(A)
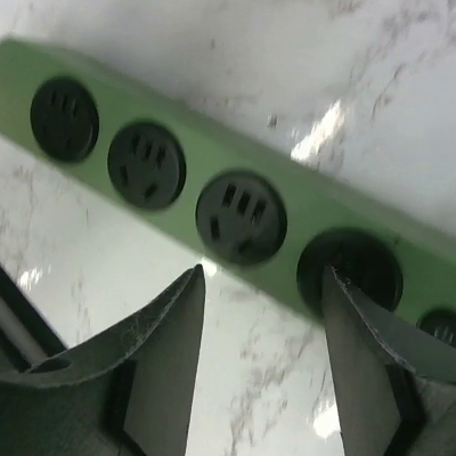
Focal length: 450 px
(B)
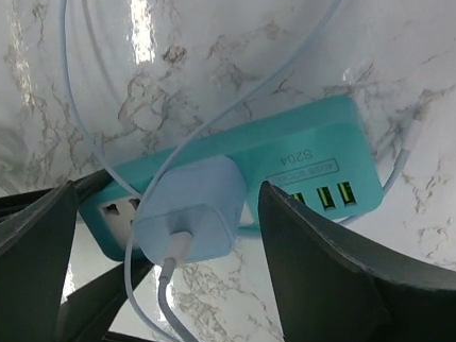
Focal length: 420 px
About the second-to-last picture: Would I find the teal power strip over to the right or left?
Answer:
left
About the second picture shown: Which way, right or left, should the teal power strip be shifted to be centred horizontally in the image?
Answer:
left
